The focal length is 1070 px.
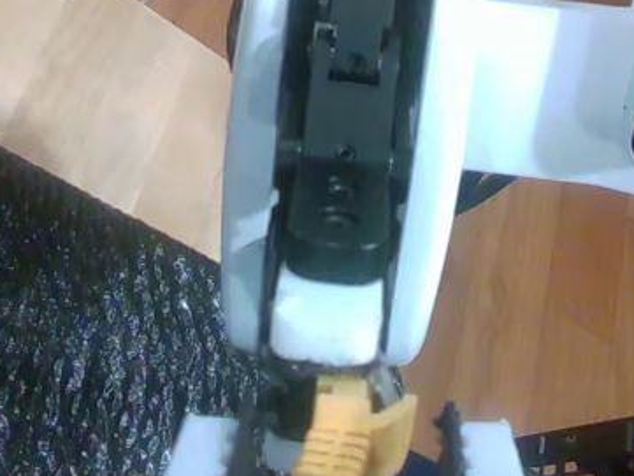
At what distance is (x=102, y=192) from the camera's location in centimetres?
65.6

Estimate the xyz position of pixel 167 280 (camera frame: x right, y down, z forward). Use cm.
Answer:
(-7.7, 2.2, 55.3)

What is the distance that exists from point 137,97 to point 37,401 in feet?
0.84

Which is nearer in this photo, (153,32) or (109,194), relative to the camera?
(109,194)

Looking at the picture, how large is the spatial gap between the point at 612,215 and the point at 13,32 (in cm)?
185.6

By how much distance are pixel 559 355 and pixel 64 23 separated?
1.59 m

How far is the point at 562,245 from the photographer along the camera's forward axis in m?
2.18

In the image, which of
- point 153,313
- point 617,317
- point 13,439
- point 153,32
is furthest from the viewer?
point 617,317

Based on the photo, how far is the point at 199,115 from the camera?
718 millimetres

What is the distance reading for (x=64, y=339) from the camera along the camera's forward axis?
51.2 centimetres

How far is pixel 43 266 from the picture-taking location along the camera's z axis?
0.51 m

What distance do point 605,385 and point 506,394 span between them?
0.984 feet

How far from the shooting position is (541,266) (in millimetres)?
2124

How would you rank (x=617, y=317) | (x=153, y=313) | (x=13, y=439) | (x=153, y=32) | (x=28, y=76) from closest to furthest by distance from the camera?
(x=13, y=439) < (x=153, y=313) < (x=28, y=76) < (x=153, y=32) < (x=617, y=317)

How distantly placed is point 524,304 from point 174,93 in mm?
1457

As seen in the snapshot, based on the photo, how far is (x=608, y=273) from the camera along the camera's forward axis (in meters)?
2.26

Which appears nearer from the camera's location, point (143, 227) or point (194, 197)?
point (143, 227)

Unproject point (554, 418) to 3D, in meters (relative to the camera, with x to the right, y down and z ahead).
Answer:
(0.452, 0.345, 2.040)

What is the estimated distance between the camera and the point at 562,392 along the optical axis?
81.59 inches

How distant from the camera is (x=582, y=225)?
7.351 feet

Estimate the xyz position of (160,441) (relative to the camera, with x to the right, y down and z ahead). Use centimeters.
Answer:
(-7.6, 10.0, 53.0)

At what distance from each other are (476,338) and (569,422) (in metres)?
0.28

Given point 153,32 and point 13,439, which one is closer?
point 13,439
